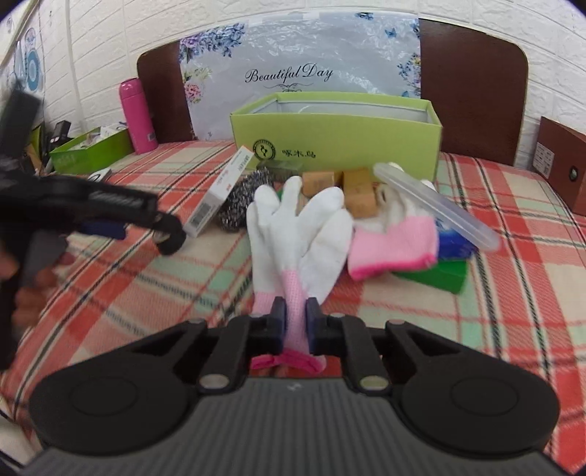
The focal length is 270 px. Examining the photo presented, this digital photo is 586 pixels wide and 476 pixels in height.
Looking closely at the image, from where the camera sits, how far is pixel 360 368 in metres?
0.062

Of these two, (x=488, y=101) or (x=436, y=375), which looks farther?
(x=488, y=101)

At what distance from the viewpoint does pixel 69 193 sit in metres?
0.116

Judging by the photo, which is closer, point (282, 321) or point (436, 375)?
point (436, 375)

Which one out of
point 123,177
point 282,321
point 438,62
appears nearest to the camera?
point 282,321

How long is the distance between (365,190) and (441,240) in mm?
111

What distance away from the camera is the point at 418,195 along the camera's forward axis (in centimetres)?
21.2

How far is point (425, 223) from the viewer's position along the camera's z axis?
0.191 m

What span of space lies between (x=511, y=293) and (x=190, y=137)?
66.4cm

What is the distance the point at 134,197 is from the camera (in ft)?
0.506

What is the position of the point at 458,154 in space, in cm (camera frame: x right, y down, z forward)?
(30.0, -15.2, 41.5)

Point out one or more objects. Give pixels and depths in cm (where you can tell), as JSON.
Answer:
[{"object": "white glove", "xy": [293, 227], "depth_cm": 17.1}, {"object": "pink cuff", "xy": [394, 247], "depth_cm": 18.9}, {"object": "open light-green box", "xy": [337, 137], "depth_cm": 31.2}, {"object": "brown box", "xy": [560, 168]}, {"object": "clear plastic case", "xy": [436, 200]}]

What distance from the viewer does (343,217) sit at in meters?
0.179

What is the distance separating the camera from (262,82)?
457mm

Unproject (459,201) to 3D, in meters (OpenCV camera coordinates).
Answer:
(0.207, -0.045, 0.293)

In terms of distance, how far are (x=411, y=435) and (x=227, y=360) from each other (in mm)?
49

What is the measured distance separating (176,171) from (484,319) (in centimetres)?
46.6

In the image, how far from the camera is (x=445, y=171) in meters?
0.349
